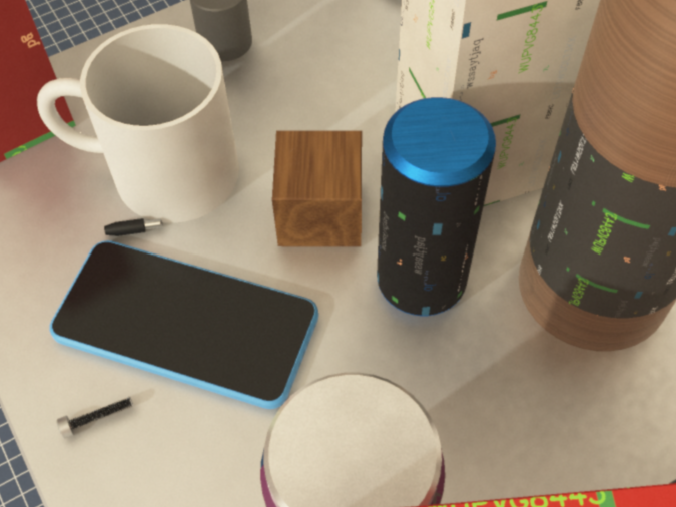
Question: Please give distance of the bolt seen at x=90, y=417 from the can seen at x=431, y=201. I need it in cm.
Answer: 21.8 cm.

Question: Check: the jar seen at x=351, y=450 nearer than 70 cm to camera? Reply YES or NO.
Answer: YES.

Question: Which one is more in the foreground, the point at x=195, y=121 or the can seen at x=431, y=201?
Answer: The can seen at x=431, y=201.

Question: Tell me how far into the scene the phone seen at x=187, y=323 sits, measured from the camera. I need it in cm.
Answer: 51.7 cm.

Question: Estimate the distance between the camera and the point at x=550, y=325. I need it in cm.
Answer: 51.3 cm.

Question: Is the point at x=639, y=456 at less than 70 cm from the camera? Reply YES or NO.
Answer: YES.

